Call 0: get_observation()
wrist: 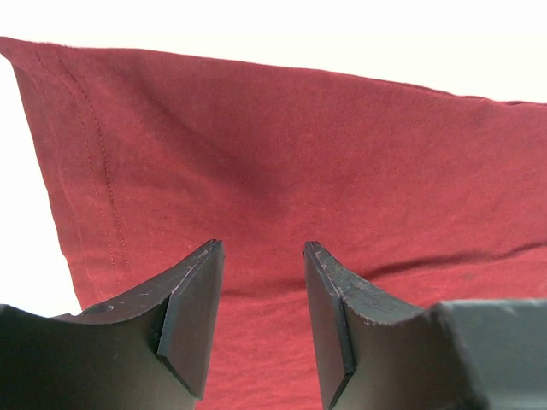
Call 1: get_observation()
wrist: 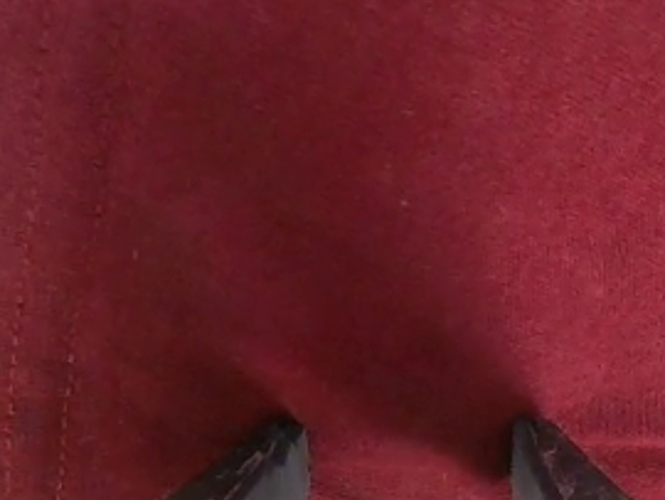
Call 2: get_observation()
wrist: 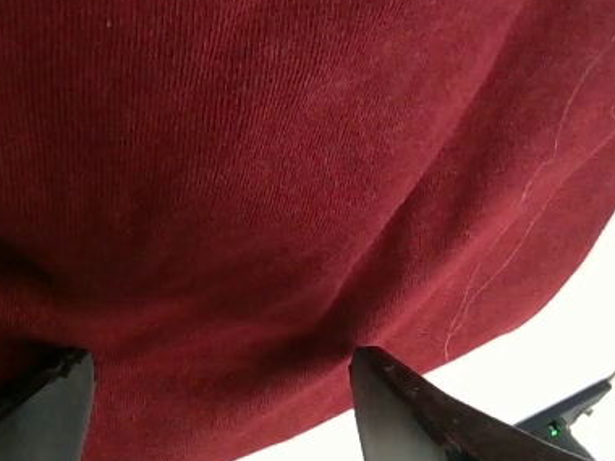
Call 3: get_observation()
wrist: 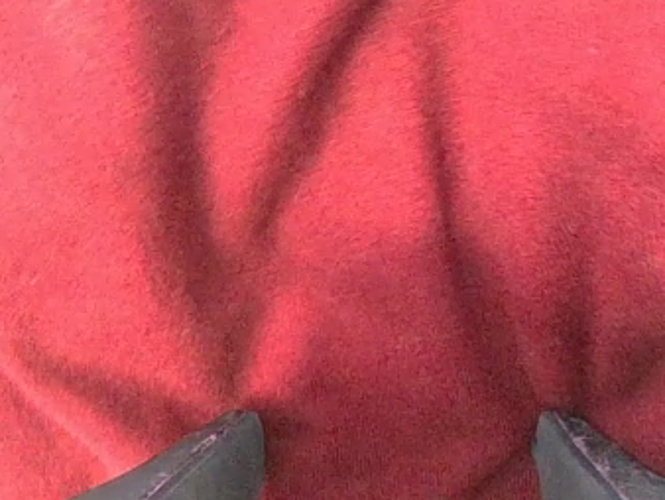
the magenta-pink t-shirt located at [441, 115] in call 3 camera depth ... 13.7 cm.
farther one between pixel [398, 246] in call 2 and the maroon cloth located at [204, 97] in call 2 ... Pixel [398, 246] in call 2.
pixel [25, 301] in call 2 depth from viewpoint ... 10.1 cm.
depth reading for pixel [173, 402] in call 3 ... 14.6 cm.
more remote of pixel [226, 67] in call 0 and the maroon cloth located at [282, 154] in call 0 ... The maroon cloth located at [282, 154] in call 0.
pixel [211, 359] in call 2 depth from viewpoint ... 14.3 cm.
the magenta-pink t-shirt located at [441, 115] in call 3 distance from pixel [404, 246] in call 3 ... 2.4 cm.
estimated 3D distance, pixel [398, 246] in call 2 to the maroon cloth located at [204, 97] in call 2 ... 7.3 cm.
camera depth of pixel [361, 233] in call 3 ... 13.9 cm.
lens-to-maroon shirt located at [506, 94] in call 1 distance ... 12.3 cm.
